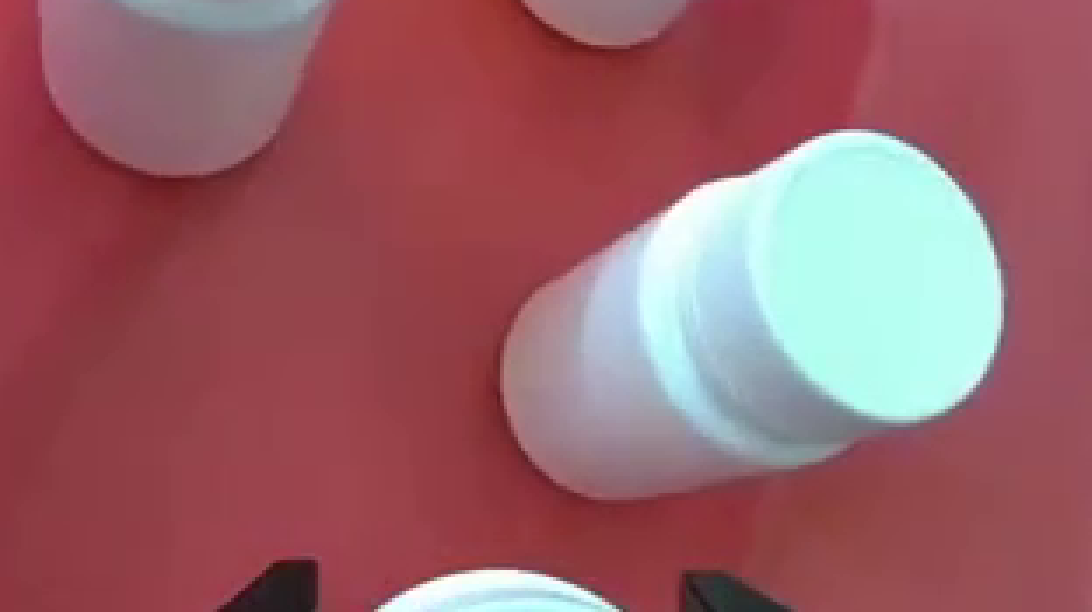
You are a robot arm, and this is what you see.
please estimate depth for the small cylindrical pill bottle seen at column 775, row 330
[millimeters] The small cylindrical pill bottle seen at column 775, row 330 sits about 125 mm away.
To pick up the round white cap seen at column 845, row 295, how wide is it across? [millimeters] 37 mm or so.
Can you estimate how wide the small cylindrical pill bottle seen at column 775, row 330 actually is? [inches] About 1.4 in.
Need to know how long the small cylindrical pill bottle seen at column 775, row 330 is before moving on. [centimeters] I make the small cylindrical pill bottle seen at column 775, row 330 about 7.6 cm.
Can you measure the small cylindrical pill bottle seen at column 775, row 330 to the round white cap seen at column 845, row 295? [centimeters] 1.0 cm
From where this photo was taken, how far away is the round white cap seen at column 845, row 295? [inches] I'd say 5.0 in.
